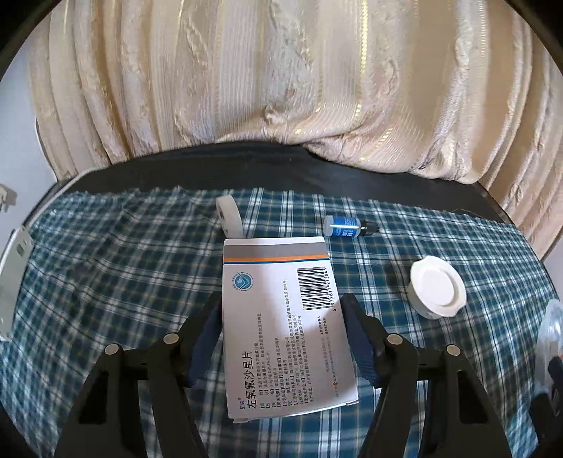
[request] Could you estimate how far the barcode is from the camera? I need it in metres. A rough figure will do.
[reply] 0.12 metres
